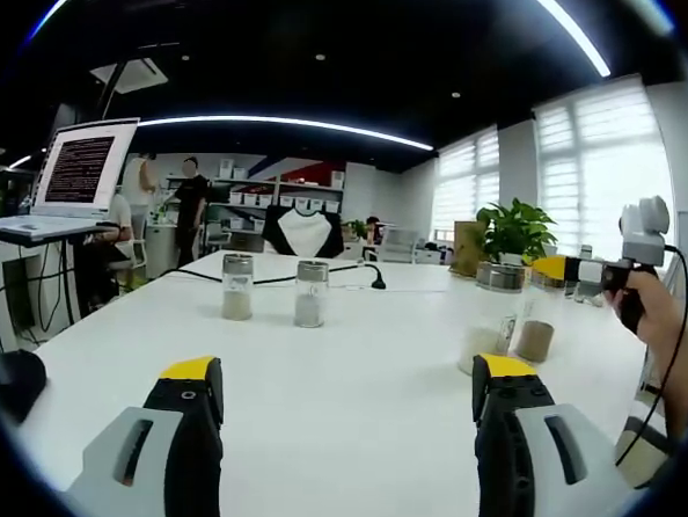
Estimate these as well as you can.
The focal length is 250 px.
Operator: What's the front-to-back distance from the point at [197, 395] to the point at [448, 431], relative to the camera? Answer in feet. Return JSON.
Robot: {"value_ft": 0.2}
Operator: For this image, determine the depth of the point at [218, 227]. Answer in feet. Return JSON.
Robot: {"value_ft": 11.6}
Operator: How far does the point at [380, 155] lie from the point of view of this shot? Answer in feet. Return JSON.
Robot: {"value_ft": 16.3}
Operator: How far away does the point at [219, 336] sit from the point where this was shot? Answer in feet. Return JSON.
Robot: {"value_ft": 0.8}
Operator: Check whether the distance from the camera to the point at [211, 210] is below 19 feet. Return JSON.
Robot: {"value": true}
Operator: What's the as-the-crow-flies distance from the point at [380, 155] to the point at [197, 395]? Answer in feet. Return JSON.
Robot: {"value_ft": 18.0}
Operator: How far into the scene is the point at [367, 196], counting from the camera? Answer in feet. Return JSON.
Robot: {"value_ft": 16.5}
